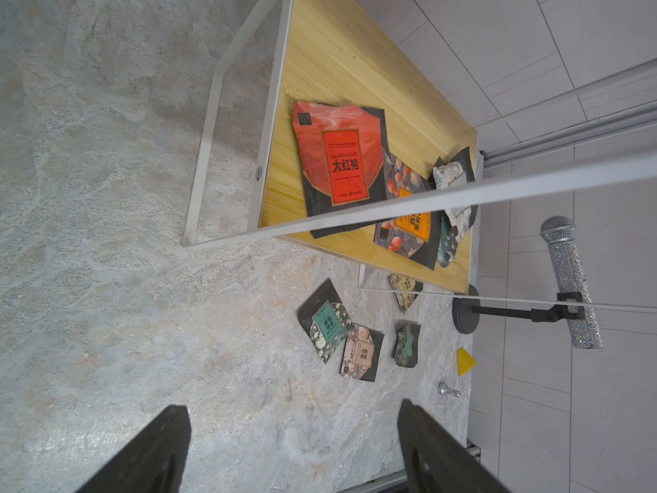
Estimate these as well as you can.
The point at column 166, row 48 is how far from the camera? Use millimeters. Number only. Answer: 279
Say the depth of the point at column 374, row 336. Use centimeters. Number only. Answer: 47.3
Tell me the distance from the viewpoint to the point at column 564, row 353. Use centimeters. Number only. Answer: 65.1
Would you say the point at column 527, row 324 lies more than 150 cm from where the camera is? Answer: no
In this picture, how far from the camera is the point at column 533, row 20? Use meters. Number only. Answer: 0.505
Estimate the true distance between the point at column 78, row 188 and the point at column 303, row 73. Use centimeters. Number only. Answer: 21.5
